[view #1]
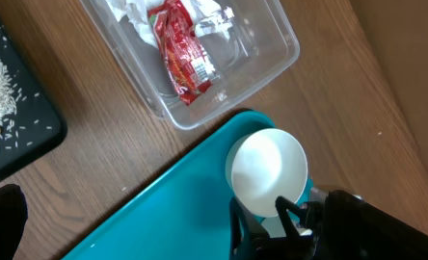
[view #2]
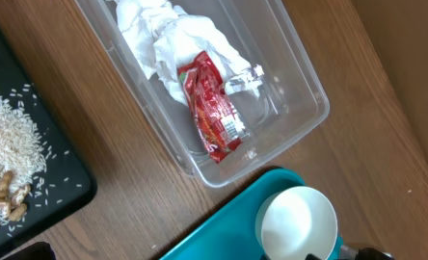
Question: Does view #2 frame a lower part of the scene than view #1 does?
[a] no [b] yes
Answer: [a] no

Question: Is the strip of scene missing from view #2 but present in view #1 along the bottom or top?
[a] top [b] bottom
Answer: [b] bottom

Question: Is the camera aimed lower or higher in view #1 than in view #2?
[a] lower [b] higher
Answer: [a] lower

